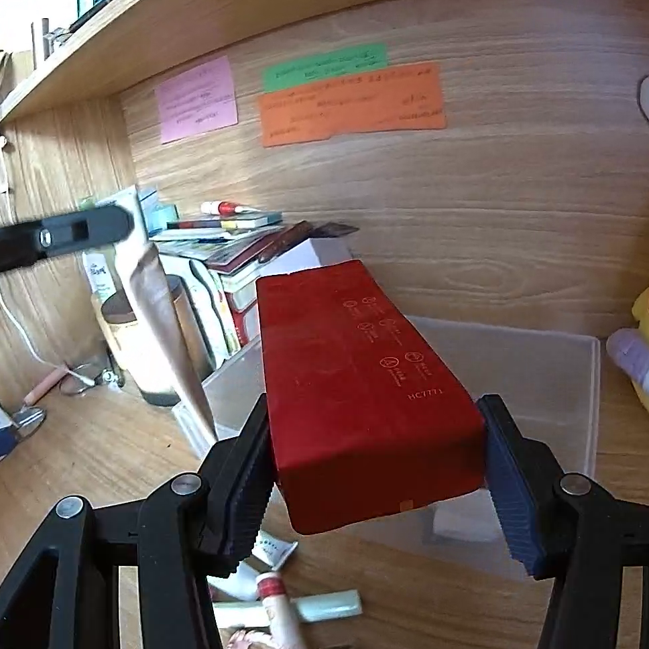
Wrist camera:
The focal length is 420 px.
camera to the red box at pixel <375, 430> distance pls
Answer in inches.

3.9

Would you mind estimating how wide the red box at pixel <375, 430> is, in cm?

5.3

